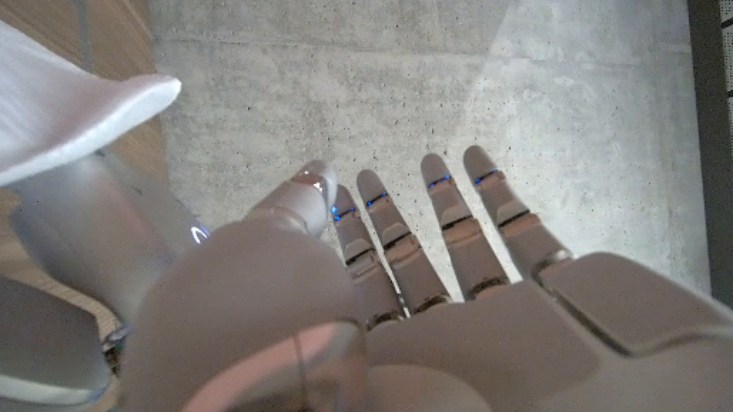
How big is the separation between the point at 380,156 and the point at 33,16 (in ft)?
1.745

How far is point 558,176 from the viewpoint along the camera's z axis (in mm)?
857

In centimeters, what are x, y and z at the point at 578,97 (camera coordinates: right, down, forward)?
(61.2, -28.6, 88.7)

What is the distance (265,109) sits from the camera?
676mm

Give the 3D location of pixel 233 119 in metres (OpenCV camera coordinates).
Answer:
(-0.261, -0.156, 0.660)

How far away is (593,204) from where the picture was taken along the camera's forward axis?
88.3cm

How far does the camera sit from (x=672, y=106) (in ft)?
3.239

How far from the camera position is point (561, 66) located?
34.55 inches

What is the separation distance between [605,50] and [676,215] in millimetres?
552

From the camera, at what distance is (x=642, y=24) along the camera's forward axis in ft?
3.178

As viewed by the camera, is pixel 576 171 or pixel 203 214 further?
pixel 576 171

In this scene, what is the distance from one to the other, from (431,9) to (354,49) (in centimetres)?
22.5

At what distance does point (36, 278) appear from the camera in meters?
0.283

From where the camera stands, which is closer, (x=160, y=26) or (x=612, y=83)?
(x=160, y=26)

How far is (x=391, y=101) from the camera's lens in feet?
2.446

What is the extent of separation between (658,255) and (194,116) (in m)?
1.333

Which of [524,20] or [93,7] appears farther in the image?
[524,20]
